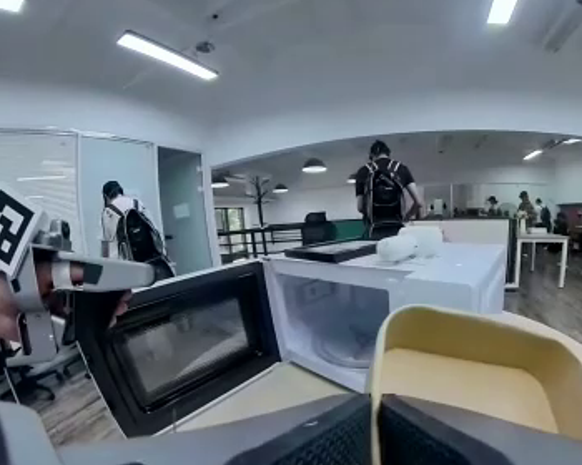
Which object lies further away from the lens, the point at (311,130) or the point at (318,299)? The point at (311,130)
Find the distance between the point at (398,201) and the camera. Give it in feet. 6.0 feet
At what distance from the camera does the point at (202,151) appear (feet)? 14.1 feet
